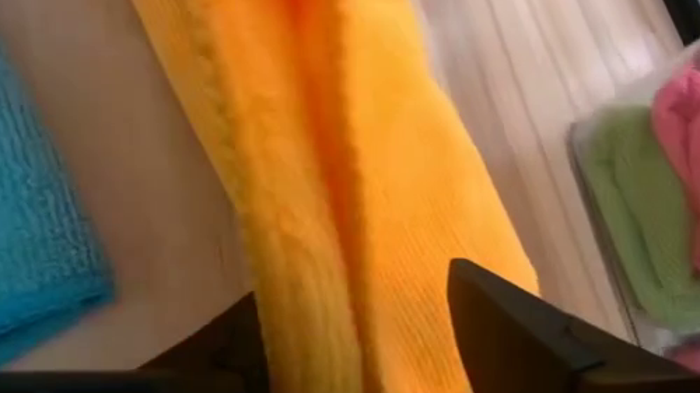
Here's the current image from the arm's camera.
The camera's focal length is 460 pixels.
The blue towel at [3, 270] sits 10 centimetres from the camera.
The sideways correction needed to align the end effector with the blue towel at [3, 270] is 9 centimetres left.
